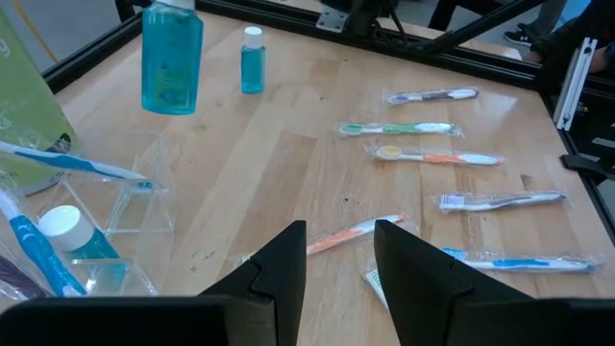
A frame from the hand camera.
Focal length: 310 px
Q: Which way is the small teal bottle at column 171, row 22 from the gripper, left or right?
A: left
Q: The toothbrush at column 35, row 244: lateral and vertical shift needed to align the TCP, in centimeters?
A: left 16.4; down 3.9
Q: What vertical correction in the tool frame aligns the tool tip with the small teal bottle at column 171, row 22, in centimeters?
A: up 7.9
